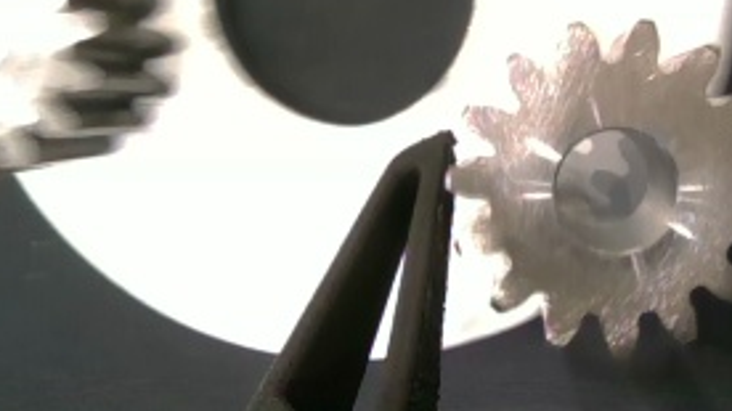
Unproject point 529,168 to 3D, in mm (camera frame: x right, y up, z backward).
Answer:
(21, 5, -108)

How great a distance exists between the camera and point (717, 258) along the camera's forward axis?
10.1 cm

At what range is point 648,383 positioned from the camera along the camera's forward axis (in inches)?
6.42

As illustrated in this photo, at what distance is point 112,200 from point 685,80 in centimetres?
11.1

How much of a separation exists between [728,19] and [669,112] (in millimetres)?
58

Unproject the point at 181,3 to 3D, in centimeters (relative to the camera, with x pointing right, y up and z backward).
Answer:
(-3.2, 3.6, -16.3)

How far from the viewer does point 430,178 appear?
4.25 inches

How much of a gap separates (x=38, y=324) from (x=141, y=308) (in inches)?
0.82

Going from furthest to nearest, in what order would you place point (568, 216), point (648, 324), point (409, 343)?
point (648, 324) > point (568, 216) > point (409, 343)

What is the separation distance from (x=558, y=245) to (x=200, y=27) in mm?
86

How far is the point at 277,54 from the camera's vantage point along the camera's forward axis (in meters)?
0.17

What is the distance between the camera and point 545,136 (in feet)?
0.35

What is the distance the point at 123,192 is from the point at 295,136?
0.111ft

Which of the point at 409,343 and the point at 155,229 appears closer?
the point at 409,343

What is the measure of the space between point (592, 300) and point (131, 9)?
96mm

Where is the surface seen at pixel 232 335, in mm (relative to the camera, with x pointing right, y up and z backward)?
(-24, -25, -171)

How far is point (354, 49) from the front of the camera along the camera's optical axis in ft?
0.54

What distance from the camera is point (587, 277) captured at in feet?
0.35

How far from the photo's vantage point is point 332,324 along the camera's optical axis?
91 mm

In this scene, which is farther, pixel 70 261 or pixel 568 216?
pixel 70 261

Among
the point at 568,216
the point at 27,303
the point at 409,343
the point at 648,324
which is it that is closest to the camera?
the point at 409,343

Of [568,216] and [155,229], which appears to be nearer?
[568,216]

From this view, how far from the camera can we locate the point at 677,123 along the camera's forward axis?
0.10 meters
